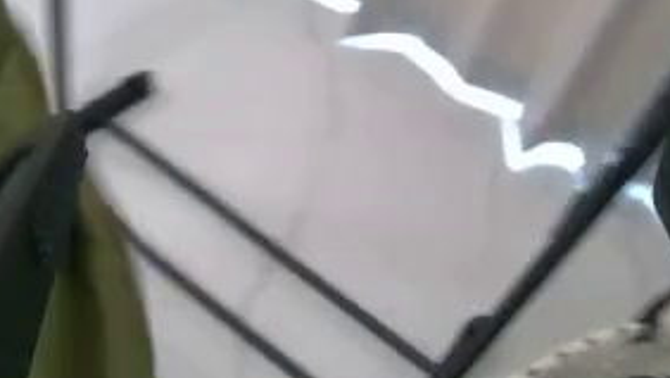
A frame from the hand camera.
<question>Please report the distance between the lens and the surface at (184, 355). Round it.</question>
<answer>110 centimetres.</answer>
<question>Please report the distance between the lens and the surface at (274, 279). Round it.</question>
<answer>120 centimetres.</answer>
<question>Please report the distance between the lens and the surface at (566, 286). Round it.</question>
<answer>134 centimetres.</answer>
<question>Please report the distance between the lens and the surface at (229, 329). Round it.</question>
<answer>113 centimetres.</answer>
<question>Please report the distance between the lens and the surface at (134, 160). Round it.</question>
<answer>128 centimetres.</answer>
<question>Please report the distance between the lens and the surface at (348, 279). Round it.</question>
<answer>125 centimetres.</answer>
